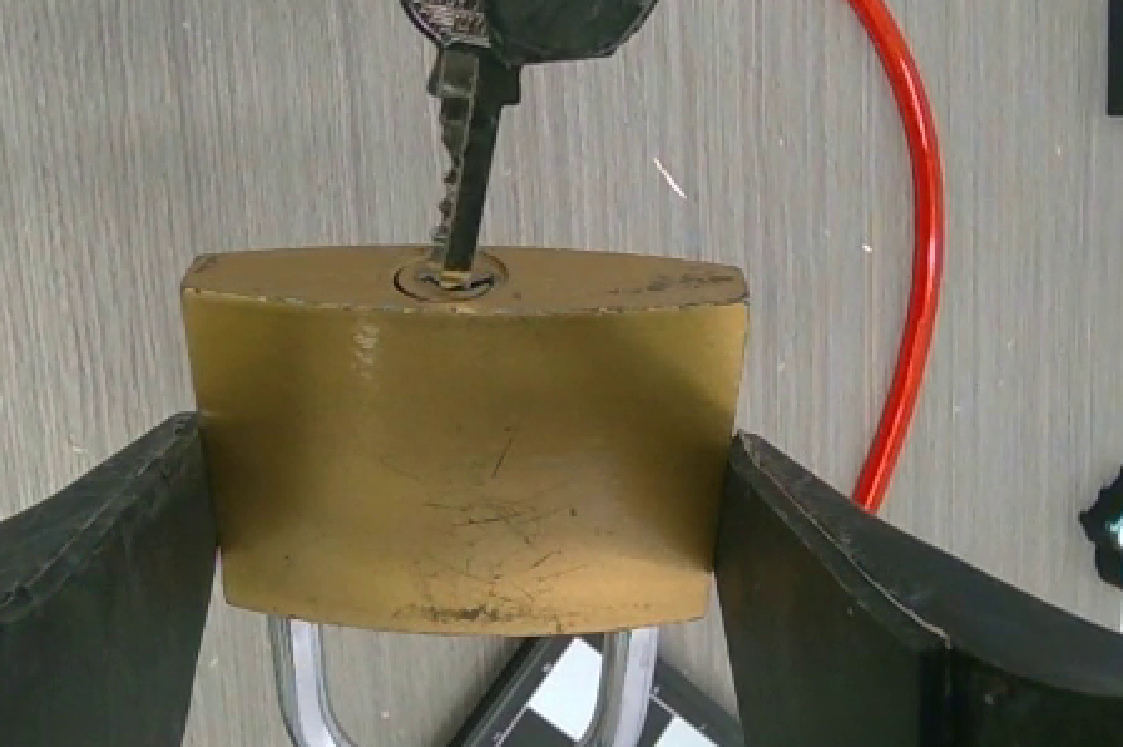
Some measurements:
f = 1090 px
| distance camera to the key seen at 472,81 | 112 millimeters |
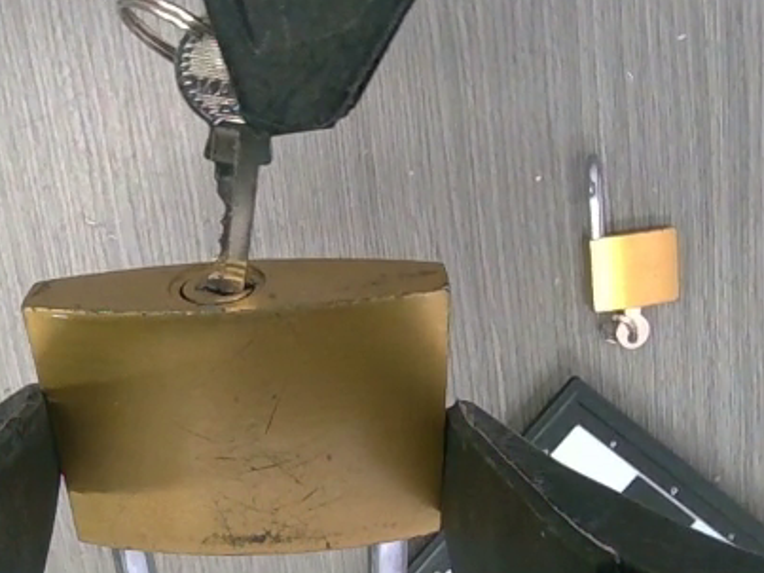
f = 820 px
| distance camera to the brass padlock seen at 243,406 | 131 millimeters |
